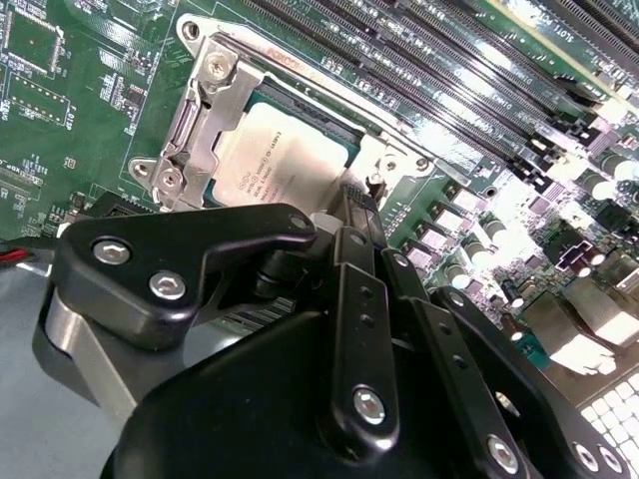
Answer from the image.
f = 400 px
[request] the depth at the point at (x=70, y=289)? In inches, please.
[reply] roughly 2.7 inches
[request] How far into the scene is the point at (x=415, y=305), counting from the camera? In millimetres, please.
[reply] roughly 101 millimetres
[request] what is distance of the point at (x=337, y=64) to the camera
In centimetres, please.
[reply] roughly 13.2 centimetres
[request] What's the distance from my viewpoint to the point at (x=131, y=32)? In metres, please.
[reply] roughly 0.129 metres
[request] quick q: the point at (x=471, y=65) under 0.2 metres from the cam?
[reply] yes
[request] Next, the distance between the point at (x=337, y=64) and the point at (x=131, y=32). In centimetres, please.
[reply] roughly 6.9 centimetres
